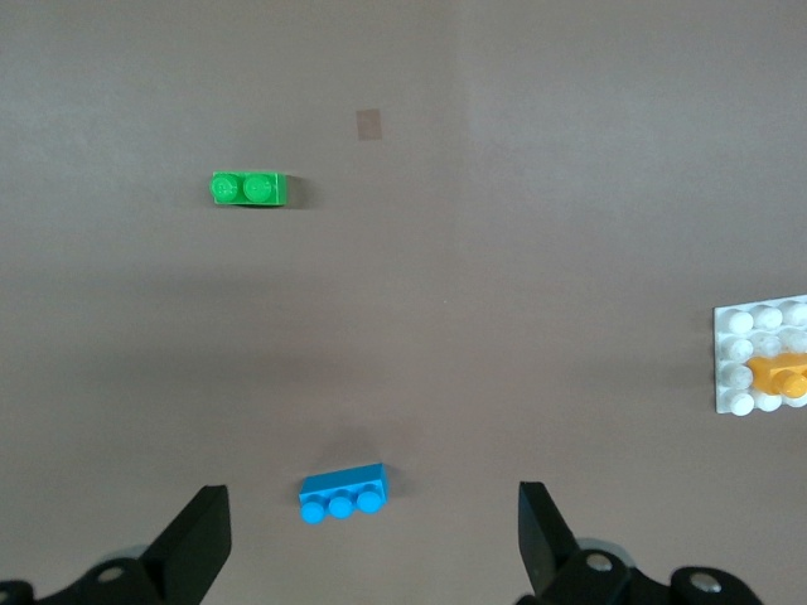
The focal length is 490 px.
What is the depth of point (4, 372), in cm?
54.3
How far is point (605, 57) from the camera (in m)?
0.49
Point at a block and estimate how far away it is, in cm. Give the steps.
Location: (341, 492)
Opposite edges: (301, 501), (388, 486)
Span in the image = √((388 - 301)² + (501 - 486)²) = 88 px
Actual span ≈ 9.7 cm
Depth = focal length · actual span / span in the image = 490 · 9.7 / 88 = 54.0 cm
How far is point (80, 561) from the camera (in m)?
0.59
